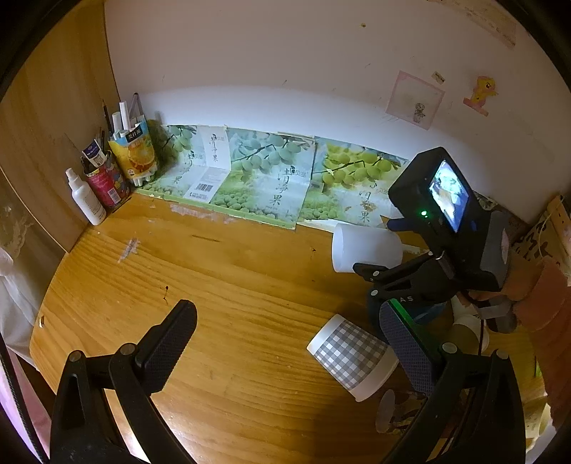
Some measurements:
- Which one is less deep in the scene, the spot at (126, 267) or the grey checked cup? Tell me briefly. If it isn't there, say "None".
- the grey checked cup
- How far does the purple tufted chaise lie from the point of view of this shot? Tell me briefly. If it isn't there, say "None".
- None
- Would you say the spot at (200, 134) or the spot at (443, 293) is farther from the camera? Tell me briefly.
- The spot at (200, 134) is the farther one.
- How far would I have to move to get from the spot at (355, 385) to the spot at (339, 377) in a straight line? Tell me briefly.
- They're about 18mm apart.
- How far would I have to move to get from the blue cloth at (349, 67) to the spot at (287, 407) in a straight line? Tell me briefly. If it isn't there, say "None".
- None
